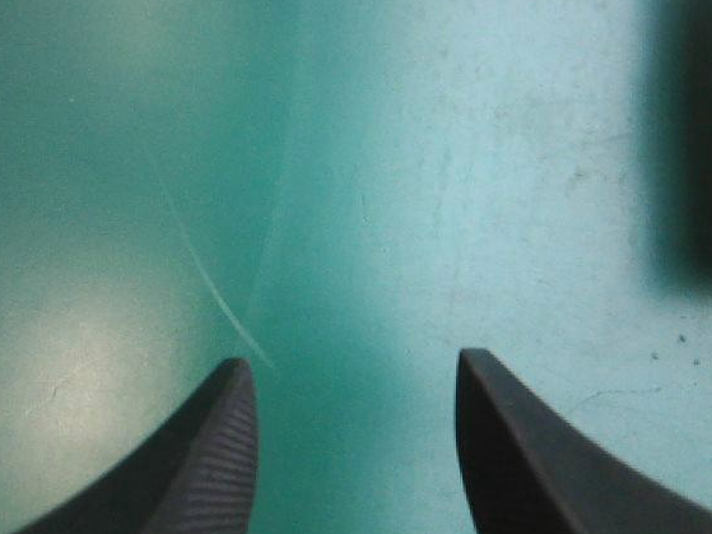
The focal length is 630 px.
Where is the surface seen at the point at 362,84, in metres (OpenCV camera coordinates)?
(0.003, -0.082, 0.280)

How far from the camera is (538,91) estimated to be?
280mm

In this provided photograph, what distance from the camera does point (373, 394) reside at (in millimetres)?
265

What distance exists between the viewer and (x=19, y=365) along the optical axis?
265 millimetres

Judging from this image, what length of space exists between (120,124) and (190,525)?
236 millimetres

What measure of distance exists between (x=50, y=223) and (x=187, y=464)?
0.224 m

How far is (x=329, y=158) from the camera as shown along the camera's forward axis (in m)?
0.276

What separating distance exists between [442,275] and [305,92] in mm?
102

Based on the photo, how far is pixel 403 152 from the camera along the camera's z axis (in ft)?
0.907

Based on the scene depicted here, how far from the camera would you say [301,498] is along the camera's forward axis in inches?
10.22

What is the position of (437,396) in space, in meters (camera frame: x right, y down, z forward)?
(0.034, 0.054, 0.265)

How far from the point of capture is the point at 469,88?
280mm

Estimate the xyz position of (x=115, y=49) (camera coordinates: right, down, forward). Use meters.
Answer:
(-0.109, -0.099, 0.281)

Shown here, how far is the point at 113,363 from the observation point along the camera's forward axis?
0.871 feet

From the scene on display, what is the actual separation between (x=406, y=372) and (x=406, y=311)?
0.025m

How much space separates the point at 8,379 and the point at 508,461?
0.793 ft

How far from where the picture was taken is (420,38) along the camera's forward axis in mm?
283

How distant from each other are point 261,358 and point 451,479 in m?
0.091
